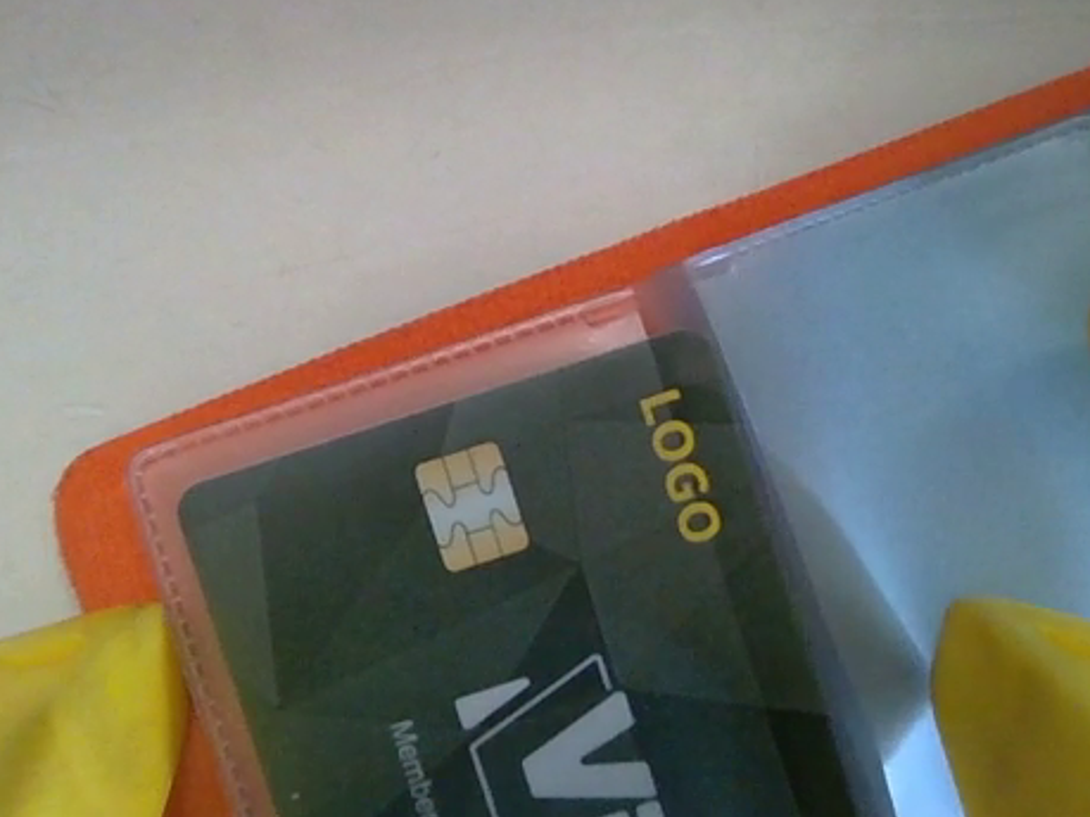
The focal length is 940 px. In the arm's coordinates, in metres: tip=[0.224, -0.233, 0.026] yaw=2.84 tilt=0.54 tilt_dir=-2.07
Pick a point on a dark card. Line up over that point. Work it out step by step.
Dark card: at (497, 611)
Spot straight below the gripper: (556, 646)
Offset right in the image: about -0.007 m
Offset up in the image: about 0.004 m
Image right, in the arm's axes = (cos(yaw), sin(yaw)) = (cos(2.84), sin(2.84)) = (-0.955, 0.297)
Image up, in the arm's axes = (-sin(yaw), cos(yaw)) = (-0.297, -0.955)
Move = offset right * image right + offset up * image up = -0.007 * (-0.955, 0.297) + 0.004 * (-0.297, -0.955) = (0.005, -0.006) m
Target = tip + move = (0.224, -0.233) + (0.005, -0.006) = (0.229, -0.239) m
Distance to move = sqrt(0.005^2 + (-0.006)^2) = 0.008 m
Already lined up (within 0.02 m)? 0.008 < 0.02, so yes
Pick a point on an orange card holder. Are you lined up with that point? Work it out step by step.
Orange card holder: at (376, 376)
Spot straight below the gripper: (556, 646)
Offset right in the image: about -0.019 m
Offset up in the image: about 0.028 m
Image right, in the arm's axes = (cos(yaw), sin(yaw)) = (cos(2.84), sin(2.84)) = (-0.955, 0.297)
Image up, in the arm's axes = (-sin(yaw), cos(yaw)) = (-0.297, -0.955)
Move = offset right * image right + offset up * image up = -0.019 * (-0.955, 0.297) + 0.028 * (-0.297, -0.955) = (0.010, -0.032) m
Target = tip + move = (0.224, -0.233) + (0.010, -0.032) = (0.234, -0.265) m
Distance to move = sqrt(0.010^2 + (-0.032)^2) = 0.034 m
Lined up (within 0.02 m)? 0.034 >= 0.02, so no
